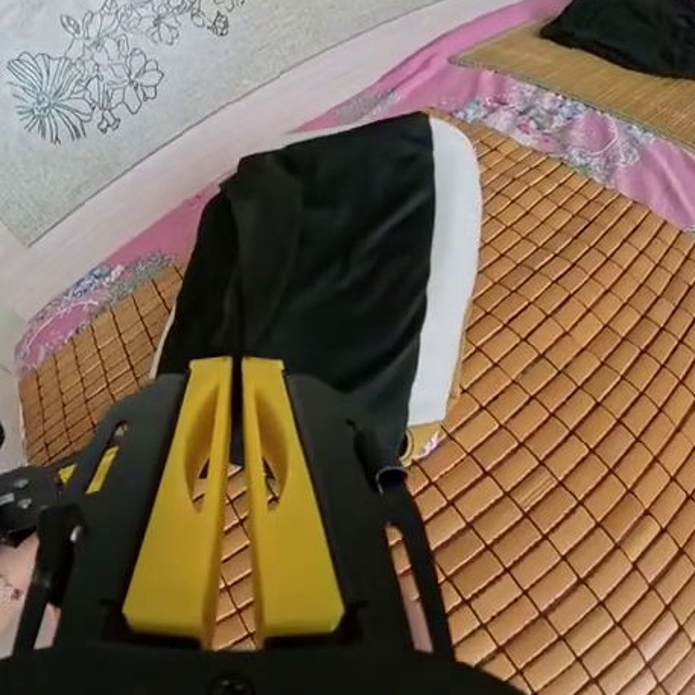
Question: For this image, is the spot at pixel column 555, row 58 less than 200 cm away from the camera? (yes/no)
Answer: Yes.

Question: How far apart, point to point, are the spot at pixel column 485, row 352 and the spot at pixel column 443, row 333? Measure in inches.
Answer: That's roughly 4.6 in.

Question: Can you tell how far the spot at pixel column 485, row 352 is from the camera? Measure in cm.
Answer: Around 46.7 cm.

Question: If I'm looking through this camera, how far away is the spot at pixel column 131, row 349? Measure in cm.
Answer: The spot at pixel column 131, row 349 sits about 58.2 cm away.

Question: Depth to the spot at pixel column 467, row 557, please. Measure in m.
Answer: About 0.358 m from the camera.

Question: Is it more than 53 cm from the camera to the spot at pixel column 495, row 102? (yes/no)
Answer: Yes.

